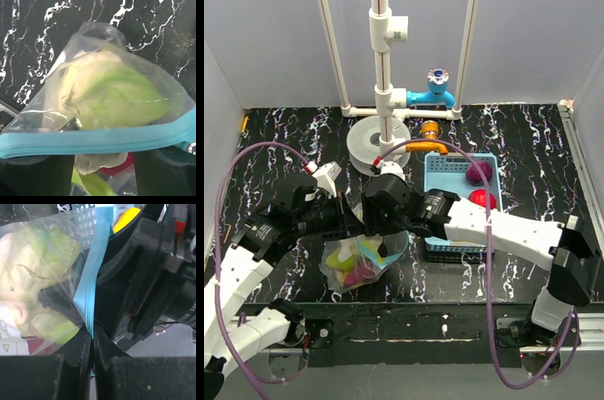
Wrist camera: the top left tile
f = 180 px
> depth from camera for the pale green cabbage at 113,96
108 millimeters
> How far across, left or right, is the blue strip at 96,139 from the jaws?
Left: 3 millimeters
> How far left or right of the fingertips is the pale green cabbage at 113,96?
Right: 6 millimeters
> Estimate the camera's range to the blue strip at 96,139.
86 millimeters
